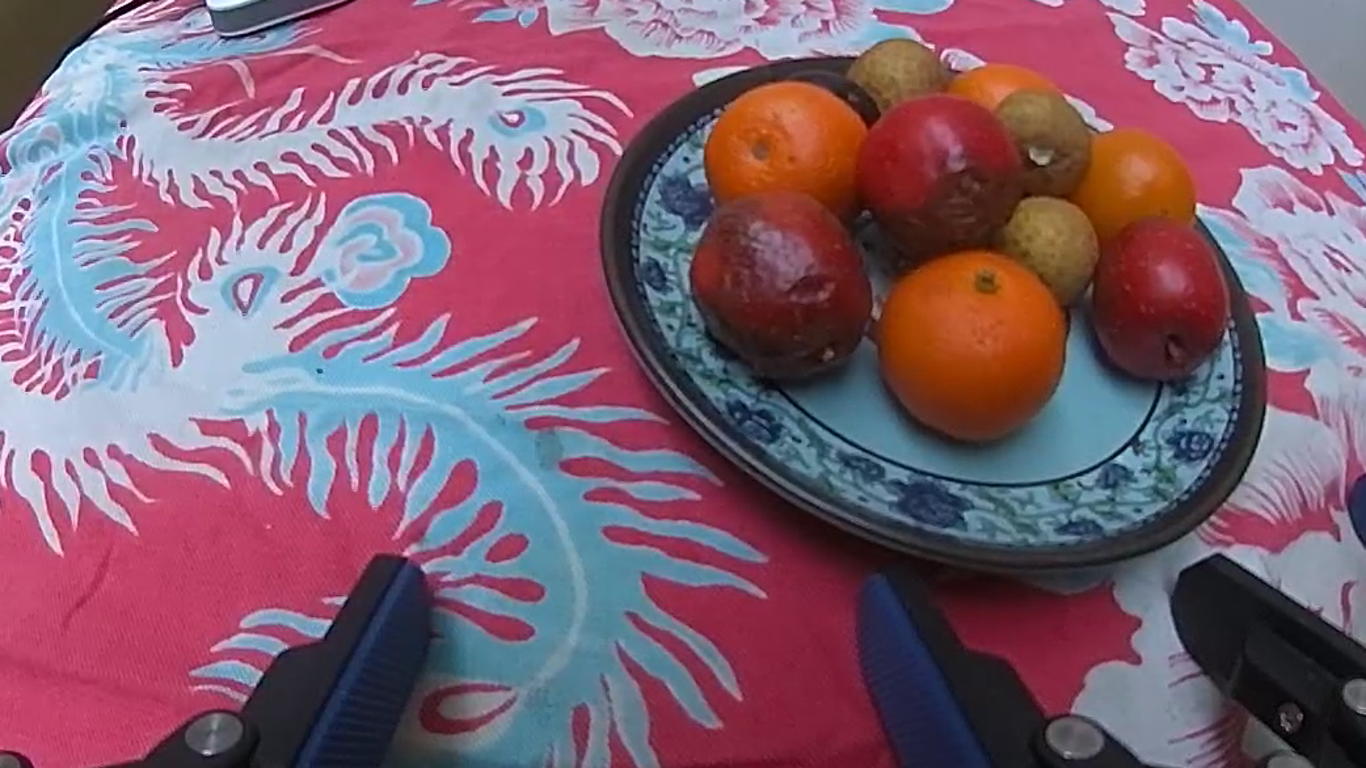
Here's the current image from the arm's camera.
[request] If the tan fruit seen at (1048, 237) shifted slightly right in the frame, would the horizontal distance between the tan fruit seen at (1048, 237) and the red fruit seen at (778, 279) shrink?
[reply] No
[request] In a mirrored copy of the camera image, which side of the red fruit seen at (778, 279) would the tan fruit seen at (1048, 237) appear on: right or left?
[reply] Left
